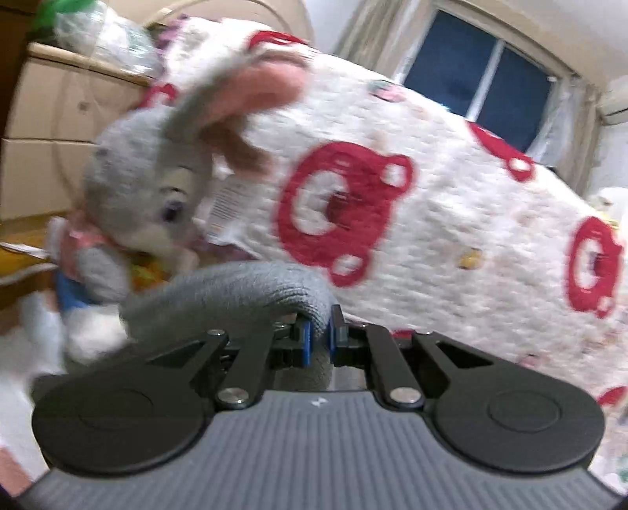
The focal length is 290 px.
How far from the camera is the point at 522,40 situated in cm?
159.5

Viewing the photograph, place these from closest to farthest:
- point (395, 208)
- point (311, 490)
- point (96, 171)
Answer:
point (311, 490) → point (96, 171) → point (395, 208)

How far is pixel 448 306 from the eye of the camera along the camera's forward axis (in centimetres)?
47.3

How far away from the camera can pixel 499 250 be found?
17.52 inches

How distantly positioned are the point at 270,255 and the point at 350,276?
0.153 m

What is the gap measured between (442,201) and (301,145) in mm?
264

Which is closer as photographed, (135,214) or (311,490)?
(311,490)

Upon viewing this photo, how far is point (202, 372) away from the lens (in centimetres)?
6.9

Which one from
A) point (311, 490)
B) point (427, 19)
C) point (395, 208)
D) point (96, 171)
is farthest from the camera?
point (427, 19)

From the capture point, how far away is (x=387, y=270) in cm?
48.5

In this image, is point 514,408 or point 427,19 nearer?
point 514,408

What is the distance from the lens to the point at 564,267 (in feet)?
1.382

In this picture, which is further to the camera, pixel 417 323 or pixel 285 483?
pixel 417 323

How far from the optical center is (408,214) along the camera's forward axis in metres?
0.467

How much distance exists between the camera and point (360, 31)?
1.848 m

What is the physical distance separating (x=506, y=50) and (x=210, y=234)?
2.823 metres

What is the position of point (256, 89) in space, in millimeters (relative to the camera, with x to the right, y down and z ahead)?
(-59, -160, 267)

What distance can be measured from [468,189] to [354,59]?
201.0cm

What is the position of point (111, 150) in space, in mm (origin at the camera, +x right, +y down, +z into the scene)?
(-239, -111, 271)

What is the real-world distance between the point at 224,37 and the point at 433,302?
2.239ft

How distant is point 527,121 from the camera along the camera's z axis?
5.934ft

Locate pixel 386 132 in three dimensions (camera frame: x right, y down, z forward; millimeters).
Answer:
(125, -193, 468)

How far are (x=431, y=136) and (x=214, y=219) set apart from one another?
37.8cm
